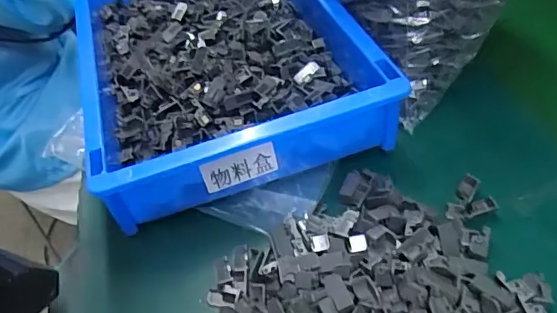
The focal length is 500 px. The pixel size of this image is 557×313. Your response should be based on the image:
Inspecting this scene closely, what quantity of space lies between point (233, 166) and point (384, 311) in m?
0.126

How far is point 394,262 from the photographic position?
29.8 centimetres

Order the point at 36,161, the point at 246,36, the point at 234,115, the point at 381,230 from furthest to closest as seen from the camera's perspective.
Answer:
the point at 36,161 → the point at 246,36 → the point at 234,115 → the point at 381,230

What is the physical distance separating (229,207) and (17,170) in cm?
49.8

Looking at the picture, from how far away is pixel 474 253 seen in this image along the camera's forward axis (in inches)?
12.27

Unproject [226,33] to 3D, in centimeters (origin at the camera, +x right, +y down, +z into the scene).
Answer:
(-4.6, -10.8, 43.3)

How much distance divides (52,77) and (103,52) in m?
0.325

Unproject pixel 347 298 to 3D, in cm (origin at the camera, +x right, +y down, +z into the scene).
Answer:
(3.6, 7.7, 28.2)

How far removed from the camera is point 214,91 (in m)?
0.367

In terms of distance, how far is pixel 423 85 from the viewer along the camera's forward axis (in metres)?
0.385

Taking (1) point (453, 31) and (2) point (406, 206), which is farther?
(1) point (453, 31)

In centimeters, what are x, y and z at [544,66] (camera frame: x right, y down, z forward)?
(22.4, -7.7, 44.4)

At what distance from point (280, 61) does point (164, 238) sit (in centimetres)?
16.3

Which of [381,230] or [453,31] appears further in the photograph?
[453,31]

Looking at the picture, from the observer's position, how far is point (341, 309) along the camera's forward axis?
0.279m

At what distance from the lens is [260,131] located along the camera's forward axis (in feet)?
1.016

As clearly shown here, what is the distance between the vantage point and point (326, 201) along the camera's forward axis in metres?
0.345

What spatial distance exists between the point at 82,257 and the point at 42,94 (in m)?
0.457

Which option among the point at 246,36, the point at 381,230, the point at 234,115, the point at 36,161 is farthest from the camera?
the point at 36,161

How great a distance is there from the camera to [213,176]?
33.0cm

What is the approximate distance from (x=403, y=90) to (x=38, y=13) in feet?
1.434

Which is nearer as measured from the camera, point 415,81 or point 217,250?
point 217,250

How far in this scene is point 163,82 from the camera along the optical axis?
1.307ft
